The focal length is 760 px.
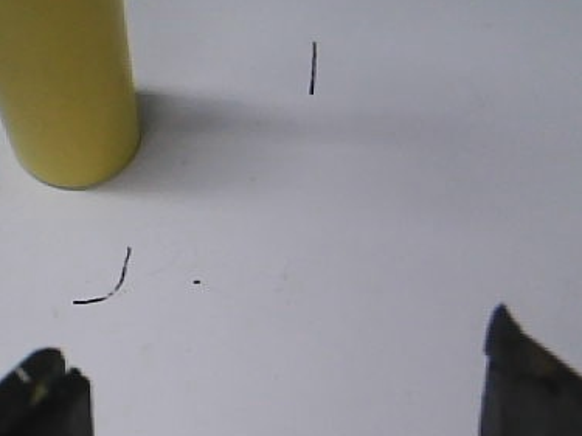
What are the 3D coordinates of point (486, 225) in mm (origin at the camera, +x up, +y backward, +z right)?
(-4, -388, 98)

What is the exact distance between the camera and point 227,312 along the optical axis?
353 millimetres

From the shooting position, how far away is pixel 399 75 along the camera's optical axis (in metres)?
0.430

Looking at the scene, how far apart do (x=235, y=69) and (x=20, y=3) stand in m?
0.172

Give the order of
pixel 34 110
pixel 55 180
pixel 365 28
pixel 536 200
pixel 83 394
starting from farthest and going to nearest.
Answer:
pixel 365 28
pixel 536 200
pixel 55 180
pixel 34 110
pixel 83 394

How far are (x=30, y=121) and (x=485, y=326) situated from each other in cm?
22.6

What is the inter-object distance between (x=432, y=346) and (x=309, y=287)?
0.203 ft

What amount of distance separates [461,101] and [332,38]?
8.2cm

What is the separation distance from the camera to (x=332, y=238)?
0.377 m

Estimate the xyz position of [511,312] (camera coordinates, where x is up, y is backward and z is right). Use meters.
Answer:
(-0.044, -0.367, 0.104)

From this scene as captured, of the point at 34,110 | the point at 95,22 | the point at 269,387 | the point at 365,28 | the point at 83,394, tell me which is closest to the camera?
the point at 83,394

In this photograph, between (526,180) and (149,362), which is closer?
(149,362)

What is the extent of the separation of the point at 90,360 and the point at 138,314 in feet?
0.095

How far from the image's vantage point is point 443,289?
370 mm

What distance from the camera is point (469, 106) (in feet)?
1.393

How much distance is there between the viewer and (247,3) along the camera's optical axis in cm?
44.5

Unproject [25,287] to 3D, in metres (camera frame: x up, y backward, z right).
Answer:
(-0.032, -0.349, -0.122)

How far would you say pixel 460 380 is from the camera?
34.9 cm

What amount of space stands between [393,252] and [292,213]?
2.09 inches

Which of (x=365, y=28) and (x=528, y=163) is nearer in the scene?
(x=528, y=163)

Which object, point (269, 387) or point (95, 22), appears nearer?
point (95, 22)

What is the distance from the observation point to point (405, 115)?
41.8 cm

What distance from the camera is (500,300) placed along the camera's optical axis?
0.370m
